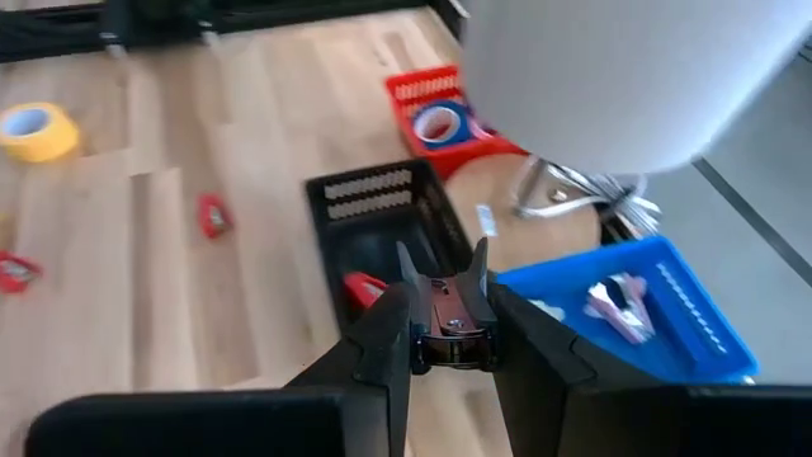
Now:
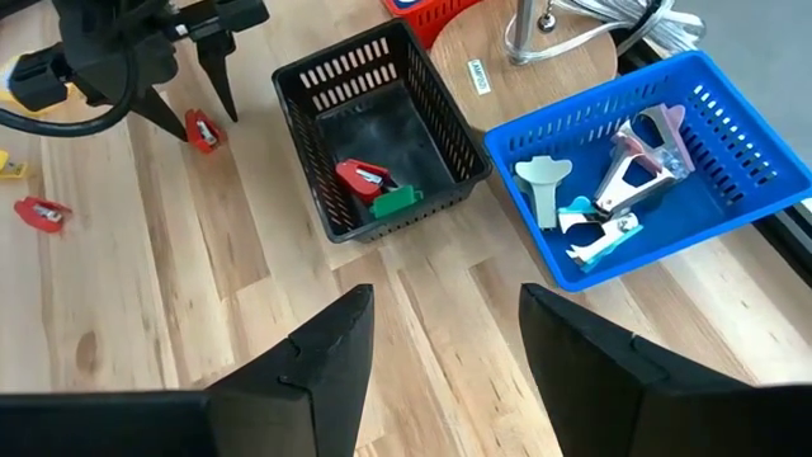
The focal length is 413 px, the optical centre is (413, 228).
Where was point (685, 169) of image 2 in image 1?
[648, 331]
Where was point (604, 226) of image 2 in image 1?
hidden
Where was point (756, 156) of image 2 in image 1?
[708, 332]
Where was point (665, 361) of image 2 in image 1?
on the gripper
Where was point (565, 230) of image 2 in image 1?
hidden
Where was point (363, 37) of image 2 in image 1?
[392, 167]
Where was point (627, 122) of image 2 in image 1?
[600, 285]
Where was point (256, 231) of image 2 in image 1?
[251, 327]
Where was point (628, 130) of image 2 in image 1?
[601, 291]
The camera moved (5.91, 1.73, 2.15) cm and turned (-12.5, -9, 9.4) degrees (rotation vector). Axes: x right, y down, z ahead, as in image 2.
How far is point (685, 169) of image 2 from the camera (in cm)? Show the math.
In image 1: (648, 331)
Lens distortion: small
Corrected for the turn = (648, 331) rotated by (12.5, 9, -9.4) degrees = (745, 197)
Disparity in x = 745 − 685 = 60 px
Pixels from centre = 745 − 413 = 332 px
Depth = (focal length × move right − pixels from centre × move ahead) ÷ disparity = (413 × 5.91 − 332 × 2.15) ÷ 60 = (2440.83 − 713.8) ÷ 60 = 1727.03 ÷ 60 = 28.8 cm
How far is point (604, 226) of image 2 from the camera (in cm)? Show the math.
In image 1: hidden, so can't triangulate
Depth ≈ 27.4 cm
